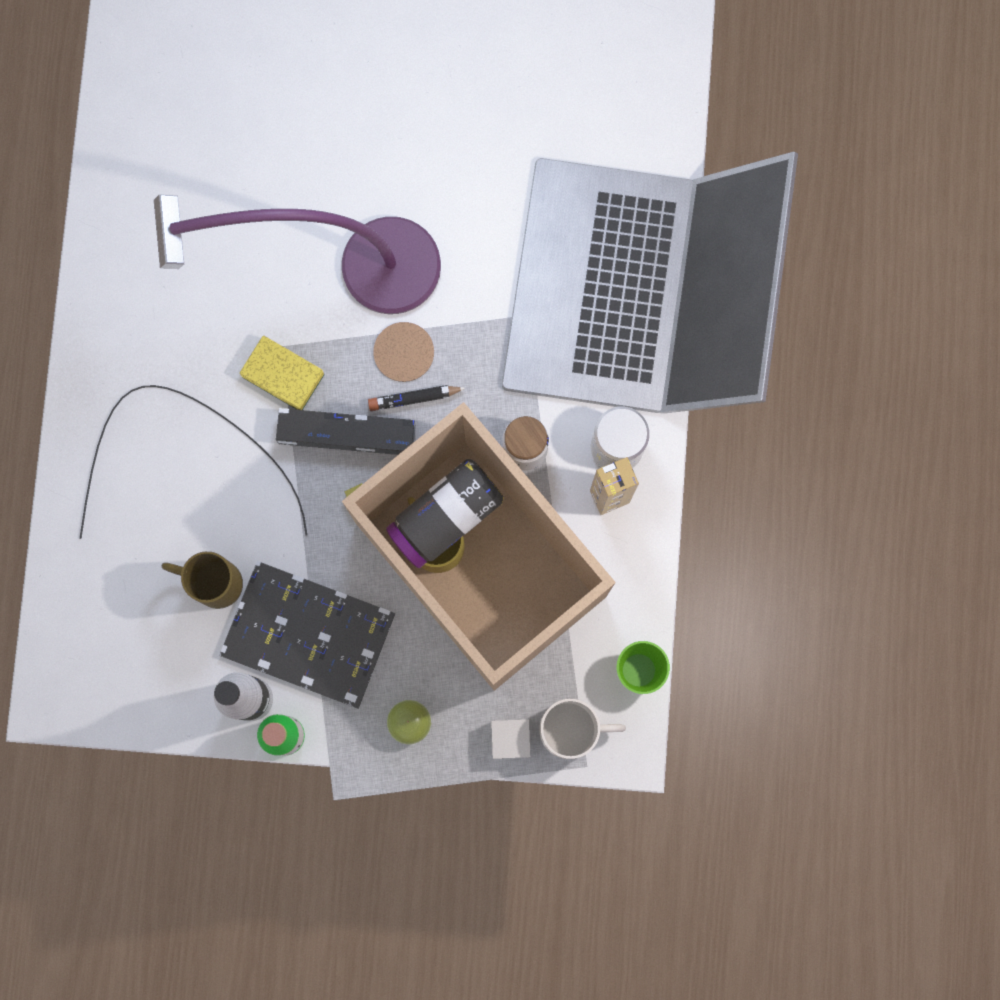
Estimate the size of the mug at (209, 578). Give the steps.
Actual size ≈ 8.5 cm
Opposite edges: (189, 558), (233, 602)
Size in the image = √((233 - 189)² + (602 - 558)²) = 62 px
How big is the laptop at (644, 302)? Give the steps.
Actual size ≈ 33.6 cm
Opposite edges: (631, 407), (662, 175)
Size in the image = √((662 - 631)² + (407 - 175)²) = 234 px
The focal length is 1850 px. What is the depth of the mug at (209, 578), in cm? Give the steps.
Depth = focal length × actual size / size in the image = 1850 × 8.5 / 62 = 253.6 cm
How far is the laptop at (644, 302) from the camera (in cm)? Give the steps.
Depth = focal length × actual size / size in the image = 1850 × 33.6 / 234 = 265.6 cm
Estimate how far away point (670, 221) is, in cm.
259.7
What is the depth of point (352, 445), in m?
2.529
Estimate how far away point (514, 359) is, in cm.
257.1
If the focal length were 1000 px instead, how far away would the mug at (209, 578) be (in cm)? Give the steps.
Depth = focal length × actual size / size in the image = 1000 × 8.5 / 62 = 137.1 cm
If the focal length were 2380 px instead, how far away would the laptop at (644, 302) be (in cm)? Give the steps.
Depth = focal length × actual size / size in the image = 2380 × 33.6 / 234 = 341.7 cm
